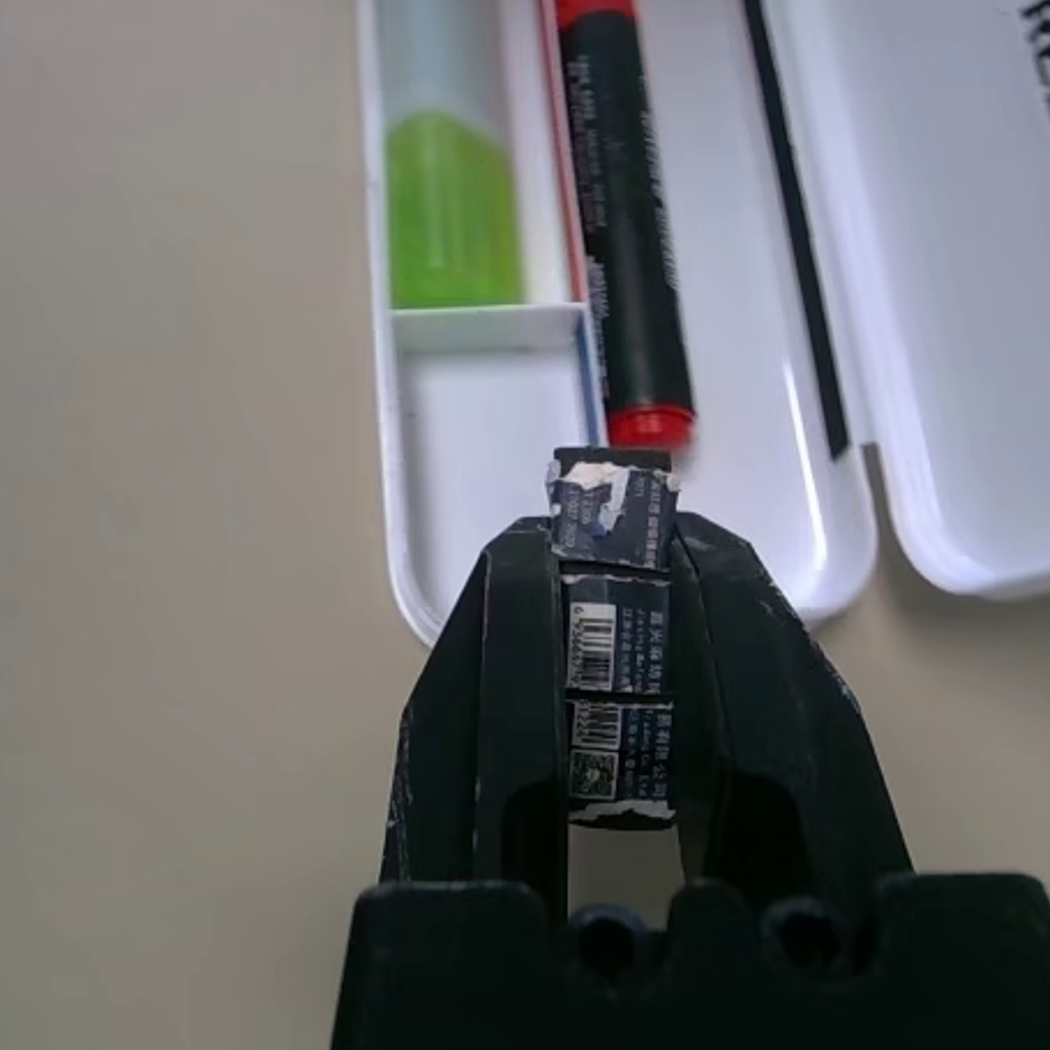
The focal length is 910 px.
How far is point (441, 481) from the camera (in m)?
0.17
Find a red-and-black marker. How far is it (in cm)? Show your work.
Location: (615, 155)
Opposite edges: (577, 201), (660, 189)
Span in pixels = √((660 − 577)² + (201 − 189)²) = 84 px
Actual span ≈ 1.6 cm
Depth = focal length × actual span / span in pixels = 910 × 1.6 / 84 = 17.3 cm
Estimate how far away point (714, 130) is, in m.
0.20
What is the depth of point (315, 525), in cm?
16.6
